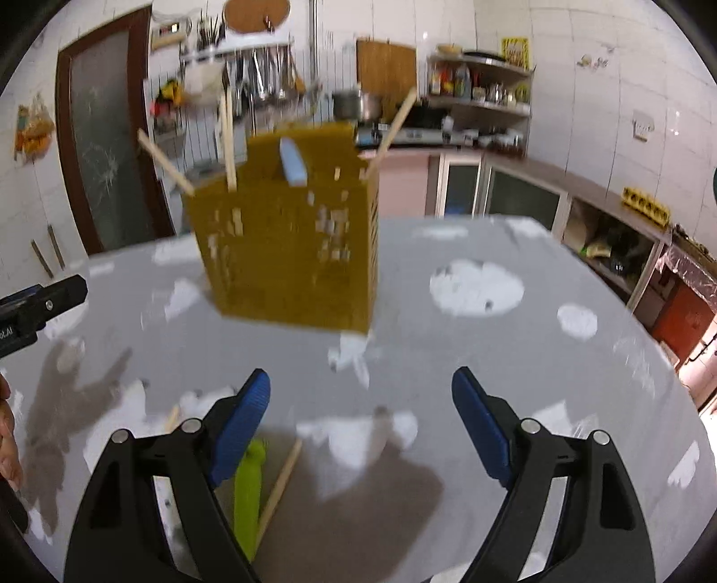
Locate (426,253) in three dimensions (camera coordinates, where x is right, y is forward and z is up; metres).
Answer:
(0.084, 0.334, 0.051)

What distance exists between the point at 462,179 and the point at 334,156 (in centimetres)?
135.2

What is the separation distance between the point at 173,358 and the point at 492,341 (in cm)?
28.6

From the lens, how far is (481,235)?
37.7 centimetres

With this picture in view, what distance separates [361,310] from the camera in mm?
221

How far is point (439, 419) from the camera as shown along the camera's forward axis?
168 millimetres

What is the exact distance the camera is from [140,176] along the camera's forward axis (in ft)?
3.43

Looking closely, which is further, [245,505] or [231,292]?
[231,292]

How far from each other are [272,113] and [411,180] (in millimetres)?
820

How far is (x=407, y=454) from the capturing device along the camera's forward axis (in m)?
0.15

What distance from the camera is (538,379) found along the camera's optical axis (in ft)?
0.60

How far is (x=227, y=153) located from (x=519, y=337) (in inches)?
12.72

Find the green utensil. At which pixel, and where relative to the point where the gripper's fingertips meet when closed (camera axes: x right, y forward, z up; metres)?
[249,489], offset (-0.062, -0.012, -0.072)

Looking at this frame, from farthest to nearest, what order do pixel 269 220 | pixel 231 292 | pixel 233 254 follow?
1. pixel 231 292
2. pixel 233 254
3. pixel 269 220

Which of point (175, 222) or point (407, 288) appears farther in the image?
point (175, 222)

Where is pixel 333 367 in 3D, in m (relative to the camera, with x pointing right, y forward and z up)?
(-0.020, 0.205, -0.056)

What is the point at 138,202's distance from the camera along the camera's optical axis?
3.704ft

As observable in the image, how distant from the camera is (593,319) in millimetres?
228
